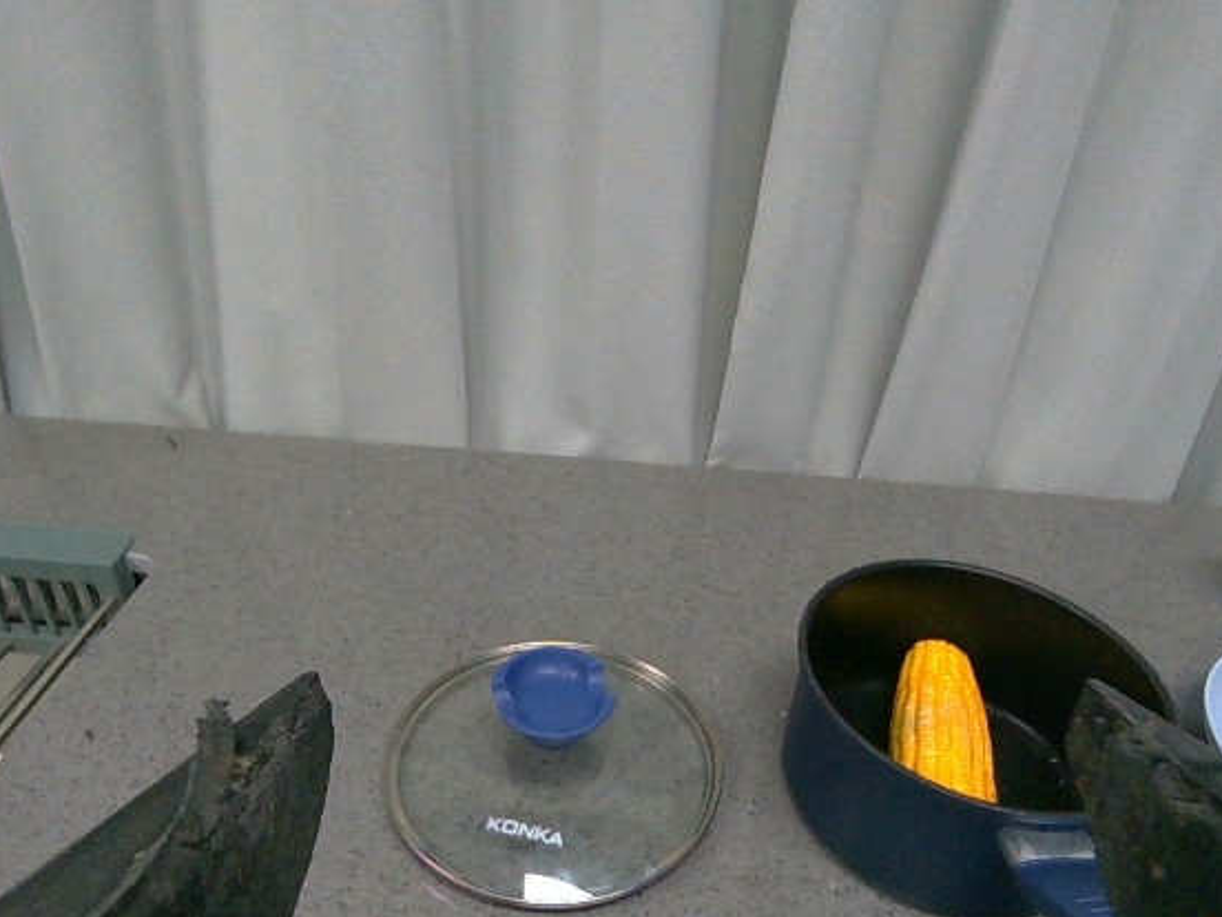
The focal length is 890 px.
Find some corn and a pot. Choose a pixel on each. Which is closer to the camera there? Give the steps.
Corn: pixel (939, 740), depth ≈ 41.0 cm
Pot: pixel (950, 853), depth ≈ 36.7 cm
Comparison: 36.7 < 41.0
Answer: pot
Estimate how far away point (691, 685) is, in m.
0.514
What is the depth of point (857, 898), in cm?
40.2
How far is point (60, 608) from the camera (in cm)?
59.9
